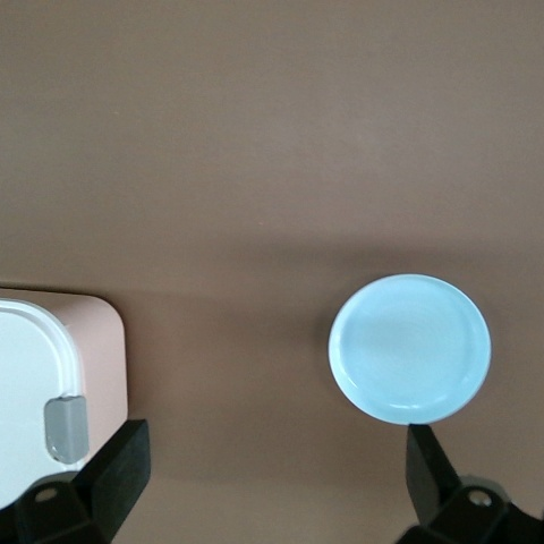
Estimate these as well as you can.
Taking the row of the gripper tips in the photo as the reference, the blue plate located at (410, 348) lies above it.
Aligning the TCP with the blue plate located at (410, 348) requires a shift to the right.
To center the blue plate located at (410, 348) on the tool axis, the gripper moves 0.132 m right and 0.069 m down.
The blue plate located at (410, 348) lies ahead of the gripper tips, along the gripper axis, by 0.347 m.
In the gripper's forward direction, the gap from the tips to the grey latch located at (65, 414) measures 0.232 m.
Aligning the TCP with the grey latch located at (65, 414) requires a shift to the left.
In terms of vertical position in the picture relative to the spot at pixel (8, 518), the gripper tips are further up.
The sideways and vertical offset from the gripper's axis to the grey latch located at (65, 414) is 0.216 m left and 0.098 m down.
